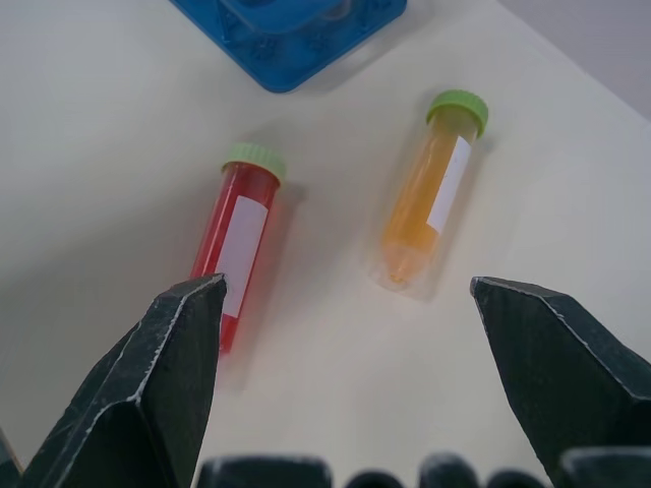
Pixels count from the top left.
Operator: How long is the yellow test tube at column 458, row 116 from one end to the other (inches)? Number only.
Robot: 5.0
Operator: Does the yellow test tube at column 458, row 116 stretch wider than 2 in?
Robot: Nope.
